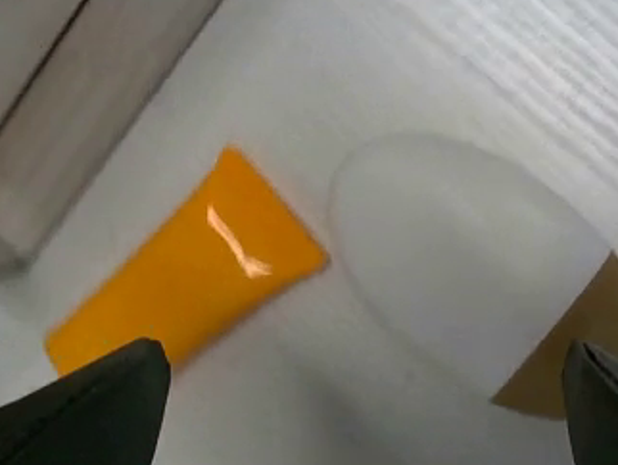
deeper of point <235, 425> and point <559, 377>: Point <235, 425>.
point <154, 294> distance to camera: 9.3 inches.
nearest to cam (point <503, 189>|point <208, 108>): Point <503, 189>.
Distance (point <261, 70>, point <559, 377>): 5.1 inches.
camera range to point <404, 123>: 9.0 inches.
